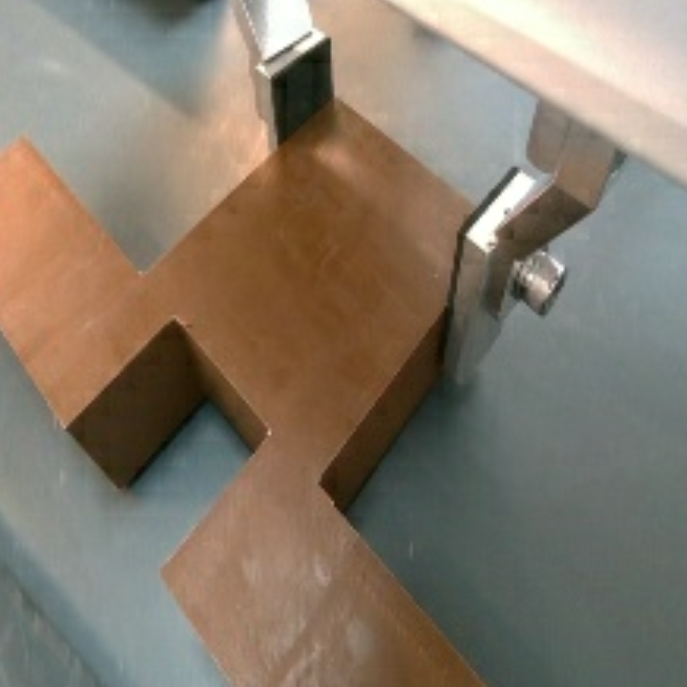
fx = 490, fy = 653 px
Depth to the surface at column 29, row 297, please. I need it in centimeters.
12.8 cm
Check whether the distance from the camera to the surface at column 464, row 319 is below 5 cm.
Nope
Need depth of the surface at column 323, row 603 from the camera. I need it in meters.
0.096 m
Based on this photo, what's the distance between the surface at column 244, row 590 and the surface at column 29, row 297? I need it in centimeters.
8.2 cm
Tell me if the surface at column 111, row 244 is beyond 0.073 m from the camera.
Yep
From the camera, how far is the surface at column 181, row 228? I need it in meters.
0.173 m
